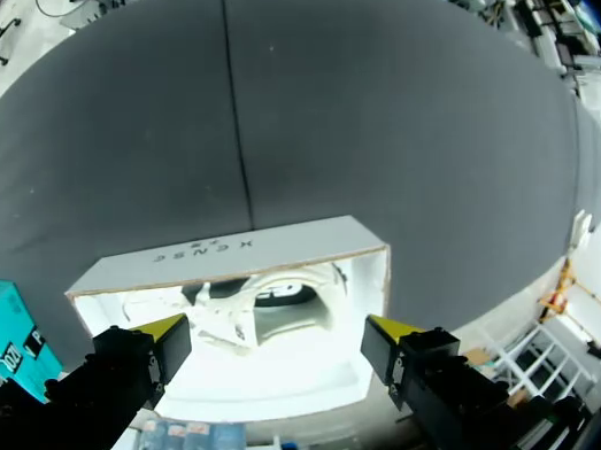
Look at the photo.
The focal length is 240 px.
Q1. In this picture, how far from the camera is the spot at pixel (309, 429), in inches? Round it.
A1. About 73 in

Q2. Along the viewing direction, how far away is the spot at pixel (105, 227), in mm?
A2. About 261 mm

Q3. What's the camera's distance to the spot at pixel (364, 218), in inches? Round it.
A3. About 13 in

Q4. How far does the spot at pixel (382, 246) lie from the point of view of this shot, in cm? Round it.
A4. About 22 cm

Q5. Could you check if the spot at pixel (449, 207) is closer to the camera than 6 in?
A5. No

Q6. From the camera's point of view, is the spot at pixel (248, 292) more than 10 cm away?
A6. Yes

